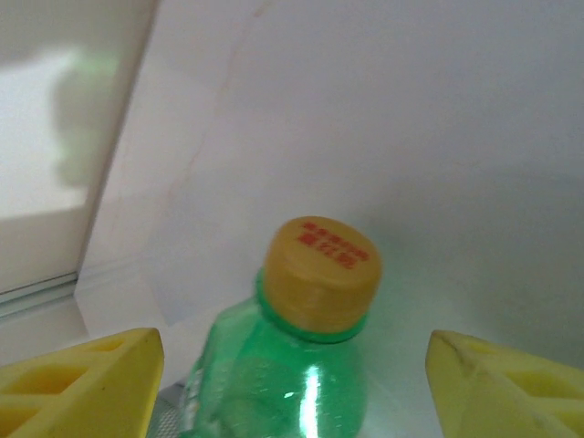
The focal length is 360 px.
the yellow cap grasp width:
2.8 centimetres
